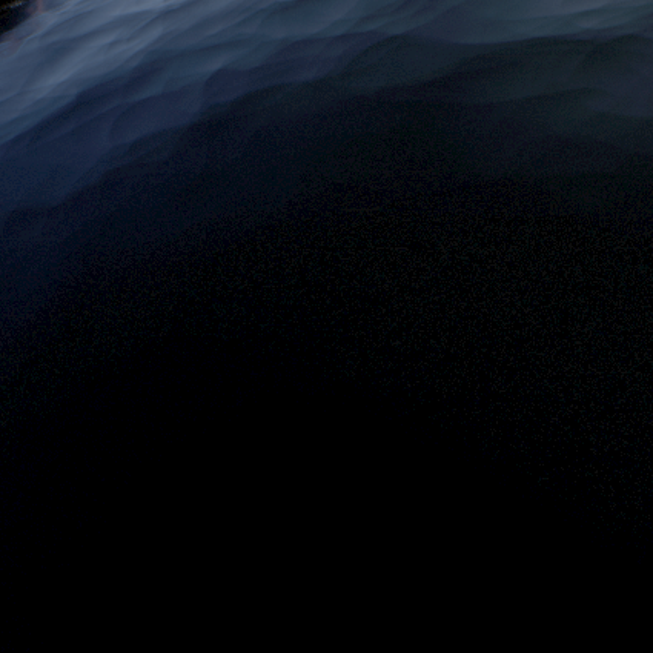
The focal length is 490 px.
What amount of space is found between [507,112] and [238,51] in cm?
1148

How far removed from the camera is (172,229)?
13.4 metres

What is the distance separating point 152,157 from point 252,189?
4.55m

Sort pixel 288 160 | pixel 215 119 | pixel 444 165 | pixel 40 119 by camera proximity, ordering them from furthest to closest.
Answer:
pixel 40 119
pixel 215 119
pixel 288 160
pixel 444 165

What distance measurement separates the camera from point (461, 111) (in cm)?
1469

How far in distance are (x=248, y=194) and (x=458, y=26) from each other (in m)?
10.2

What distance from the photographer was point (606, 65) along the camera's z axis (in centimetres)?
1489

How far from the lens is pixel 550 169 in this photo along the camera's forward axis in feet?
41.0

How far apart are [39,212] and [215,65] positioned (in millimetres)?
9399

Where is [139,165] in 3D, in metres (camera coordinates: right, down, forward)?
(-6.32, -5.39, 15.79)

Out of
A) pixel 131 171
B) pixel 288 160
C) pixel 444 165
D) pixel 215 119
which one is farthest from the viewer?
pixel 215 119

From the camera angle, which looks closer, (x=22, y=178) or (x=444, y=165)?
(x=444, y=165)

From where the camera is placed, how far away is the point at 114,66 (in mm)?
21256

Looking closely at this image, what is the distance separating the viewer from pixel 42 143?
17999mm

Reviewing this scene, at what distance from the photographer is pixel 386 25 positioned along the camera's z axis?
19.0 metres

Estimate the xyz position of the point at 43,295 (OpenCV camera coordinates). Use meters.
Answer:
(-7.69, -0.86, 12.45)

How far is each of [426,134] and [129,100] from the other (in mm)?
12141

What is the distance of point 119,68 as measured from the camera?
21040 millimetres

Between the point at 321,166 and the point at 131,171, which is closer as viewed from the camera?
the point at 321,166

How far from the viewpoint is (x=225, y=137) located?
1594cm

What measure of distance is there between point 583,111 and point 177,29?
18.3 metres

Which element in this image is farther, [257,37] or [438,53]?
[257,37]

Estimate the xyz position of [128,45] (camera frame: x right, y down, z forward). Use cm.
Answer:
(-955, -1342, 2264)
